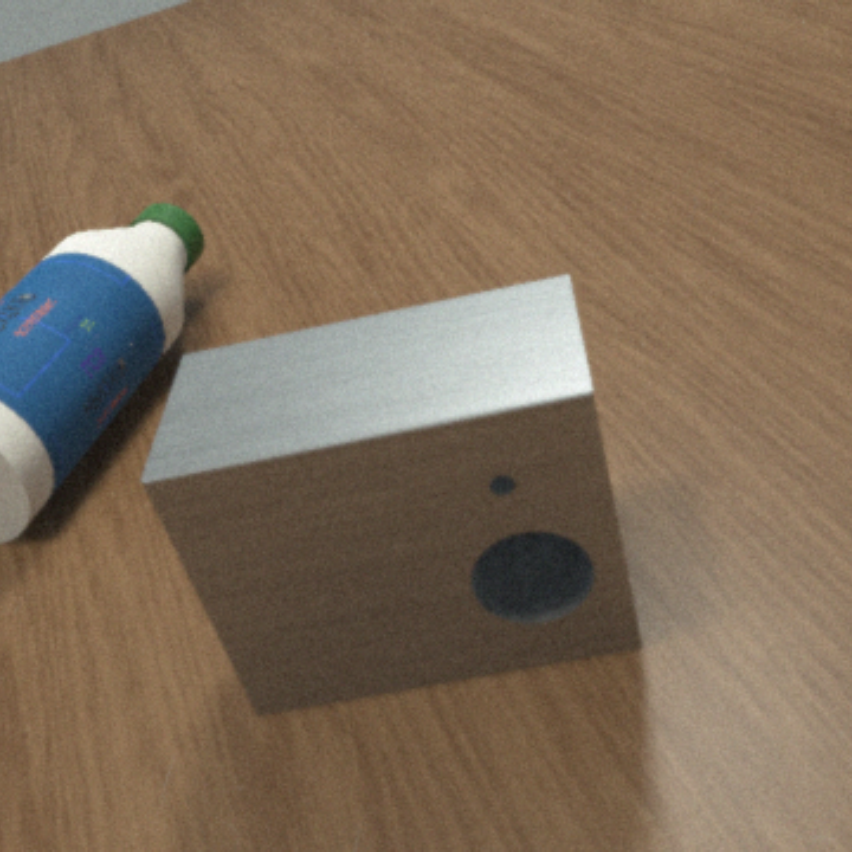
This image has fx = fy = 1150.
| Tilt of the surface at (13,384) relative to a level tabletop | 46 deg |
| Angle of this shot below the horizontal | 34 deg |
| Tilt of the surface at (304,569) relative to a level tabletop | 90 deg |
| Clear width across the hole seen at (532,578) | 3cm |
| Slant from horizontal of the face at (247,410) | 0 deg |
